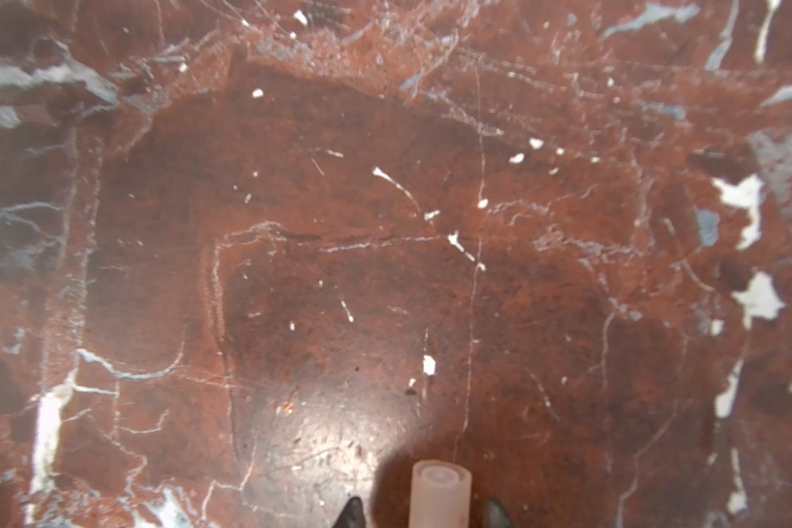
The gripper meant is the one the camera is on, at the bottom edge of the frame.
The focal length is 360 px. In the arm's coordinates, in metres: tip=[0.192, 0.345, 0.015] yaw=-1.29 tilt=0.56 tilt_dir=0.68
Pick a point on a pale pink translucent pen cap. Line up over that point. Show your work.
Pale pink translucent pen cap: pixel (440, 480)
Going straight down, the gripper lands at: (414, 514)
Offset right in the picture ≈ 0.008 m
Offset up in the picture ≈ 0.008 m
Picture right, in the arm's axes = (cos(yaw), sin(yaw)) = (cos(-1.29), sin(-1.29)) = (0.277, -0.961)
Picture up, in the arm's axes = (-sin(yaw), cos(yaw)) = (0.961, 0.277)
Move = offset right · picture right + offset up · picture up = 0.008 · (0.277, -0.961) + 0.008 · (0.961, 0.277) = (0.010, -0.005) m
Goal = tip + move = (0.192, 0.345) + (0.010, -0.005) = (0.202, 0.340) m
Distance to move = √(0.010² + (-0.005)²) = 0.011 m
Already lined up (within 0.02 m)? 0.011 < 0.02, so yes
